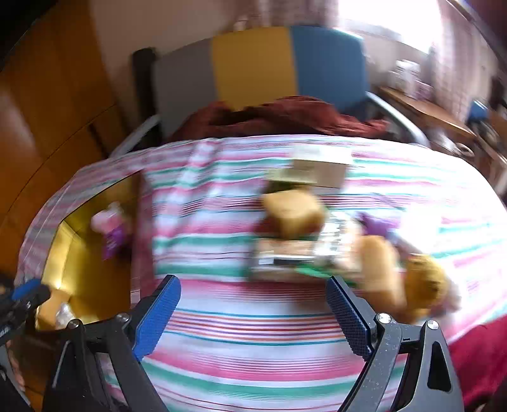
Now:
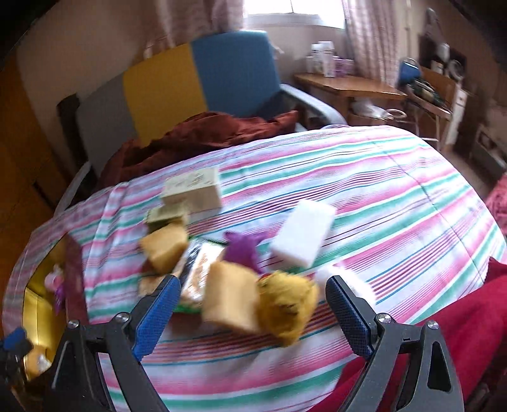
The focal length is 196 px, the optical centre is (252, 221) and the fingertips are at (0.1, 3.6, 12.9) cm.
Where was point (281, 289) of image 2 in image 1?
[431, 267]
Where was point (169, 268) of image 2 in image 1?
[300, 233]
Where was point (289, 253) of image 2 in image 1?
[411, 245]
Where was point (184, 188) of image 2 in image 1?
[317, 157]
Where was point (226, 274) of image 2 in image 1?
[386, 249]
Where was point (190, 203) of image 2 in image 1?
[317, 175]
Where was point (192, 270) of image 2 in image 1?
[342, 239]
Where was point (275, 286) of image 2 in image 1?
[427, 264]
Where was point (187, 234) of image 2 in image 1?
[316, 204]
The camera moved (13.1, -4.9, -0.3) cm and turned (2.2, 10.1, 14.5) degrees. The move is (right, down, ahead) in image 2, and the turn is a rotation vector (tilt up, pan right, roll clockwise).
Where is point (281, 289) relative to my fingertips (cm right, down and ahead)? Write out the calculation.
In image 1: (431, 267)
Lens distortion: too large to triangulate
Depth by eye ≈ 15.5 cm
Right of the camera ≈ 2.4 cm
Down from the camera ≈ 5.6 cm
Offset = (right, down, depth) - fingertips = (2.4, 5.6, 15.5) - (0.1, 3.6, 12.9) = (2.3, 2.0, 2.6) cm
If I closed now, would that point be between the fingertips? no
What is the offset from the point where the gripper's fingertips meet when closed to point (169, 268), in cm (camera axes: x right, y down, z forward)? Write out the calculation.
In image 1: (300, 233)
Lens distortion: too large to triangulate
Depth by eye ≈ 24.6 cm
Right of the camera ≈ -11.4 cm
Down from the camera ≈ 6.4 cm
Offset = (right, down, depth) - fingertips = (-11.4, 6.4, 24.6) - (0.1, 3.6, 12.9) = (-11.5, 2.8, 11.7) cm
If I closed now, would that point be between the fingertips? no
